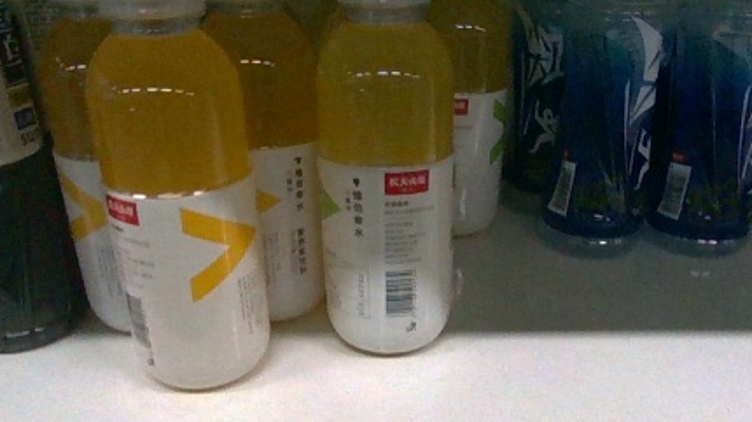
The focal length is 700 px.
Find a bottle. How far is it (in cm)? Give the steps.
Position in the image: (165, 102)
Edges: (105, 185), (248, 161)
Apparent size = √((248 − 105)² + (185 − 161)²) = 145 px
Physical size ≈ 5.9 cm
Depth = focal length × physical size / apparent size = 700 × 5.9 / 145 = 28.5 cm
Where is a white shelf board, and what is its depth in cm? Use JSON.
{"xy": [591, 408], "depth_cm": 32.6}
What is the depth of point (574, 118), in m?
0.435
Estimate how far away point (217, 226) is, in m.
0.295
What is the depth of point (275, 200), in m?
0.339
